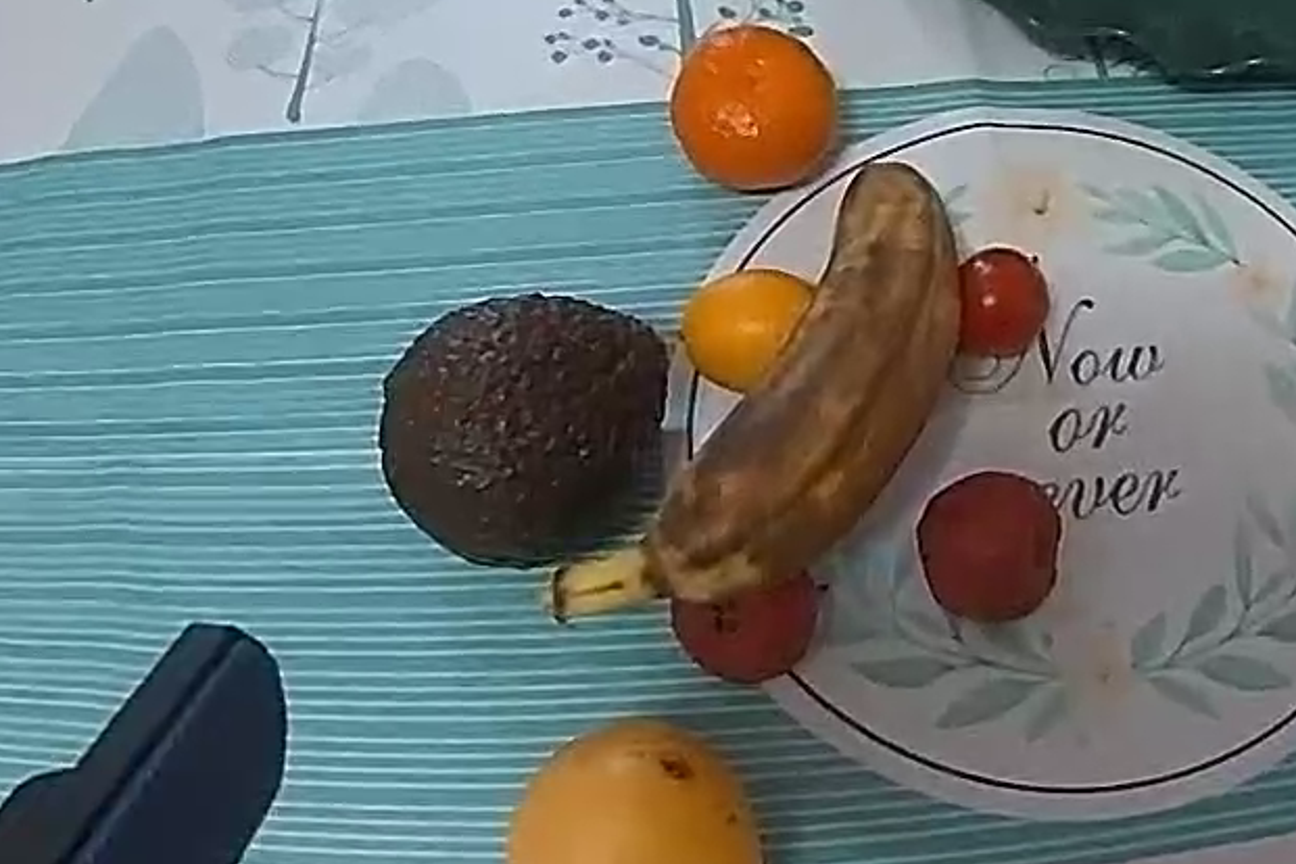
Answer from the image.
Would an on-camera flash light the large yellow-orange fruit at 629,831 less strongly than the tangerine at 756,115?
no
Assuming the large yellow-orange fruit at 629,831 and the tangerine at 756,115 were identical in real size, which would cover more pixels, the large yellow-orange fruit at 629,831 or the tangerine at 756,115?
the large yellow-orange fruit
For someone facing the lens head-on, which arm, right or left, could reach the white plate at 1209,387 without crossing their body?
left
